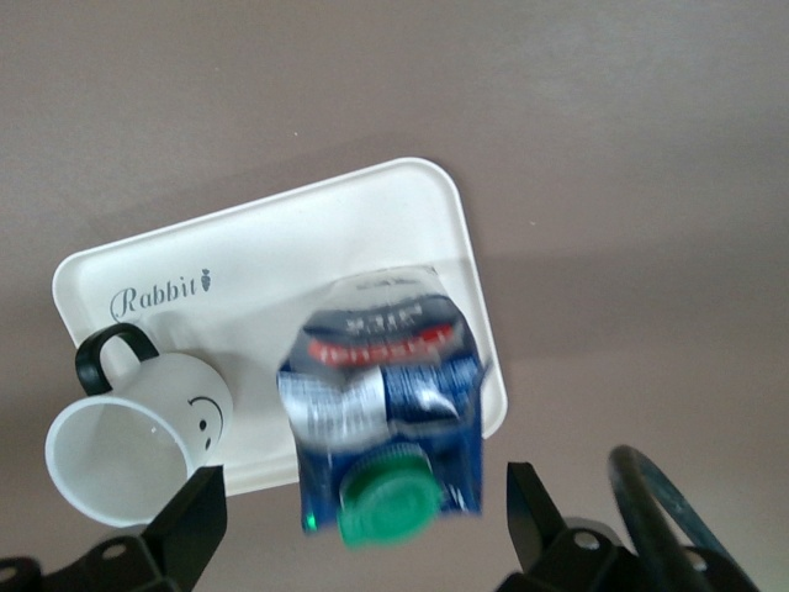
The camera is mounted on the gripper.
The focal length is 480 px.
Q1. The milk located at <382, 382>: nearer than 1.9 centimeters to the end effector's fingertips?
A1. No

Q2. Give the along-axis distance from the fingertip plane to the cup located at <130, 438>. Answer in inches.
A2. 7.5 inches or so.

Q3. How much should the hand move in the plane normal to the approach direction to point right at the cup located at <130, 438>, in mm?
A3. Go 190 millimeters left and 69 millimeters down.

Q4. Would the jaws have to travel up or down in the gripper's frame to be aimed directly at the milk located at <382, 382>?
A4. It's up in the gripper's frame.

